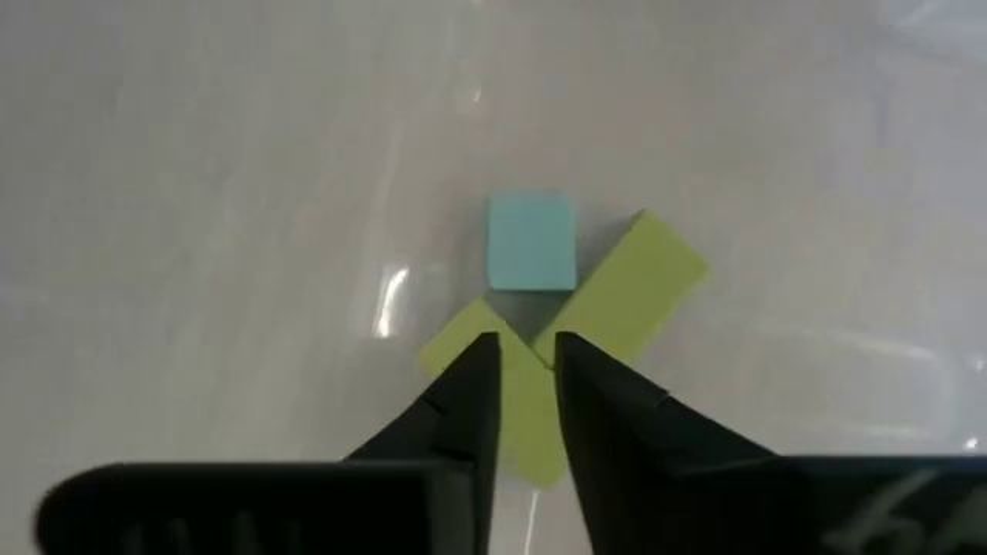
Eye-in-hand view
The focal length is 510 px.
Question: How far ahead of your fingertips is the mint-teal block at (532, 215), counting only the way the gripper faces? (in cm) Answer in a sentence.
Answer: The gripper's remaining advance to be level with the mint-teal block at (532, 215) is 7.1cm.

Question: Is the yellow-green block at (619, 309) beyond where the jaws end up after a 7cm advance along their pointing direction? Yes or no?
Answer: No

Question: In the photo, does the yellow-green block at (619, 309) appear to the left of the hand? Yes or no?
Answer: No

